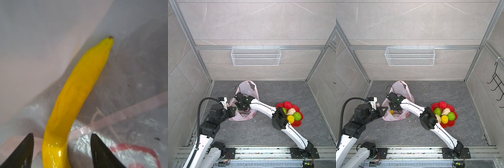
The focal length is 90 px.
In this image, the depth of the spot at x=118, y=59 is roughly 0.109 m.
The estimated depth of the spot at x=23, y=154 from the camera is 0.061 m.
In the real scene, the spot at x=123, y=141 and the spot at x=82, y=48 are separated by 0.108 m, point to point.
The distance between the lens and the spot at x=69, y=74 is 0.119 m.
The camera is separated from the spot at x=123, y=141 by 0.116 m.
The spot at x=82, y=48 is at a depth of 0.114 m.
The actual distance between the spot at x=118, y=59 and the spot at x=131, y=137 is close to 0.079 m.
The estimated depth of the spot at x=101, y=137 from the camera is 0.120 m.
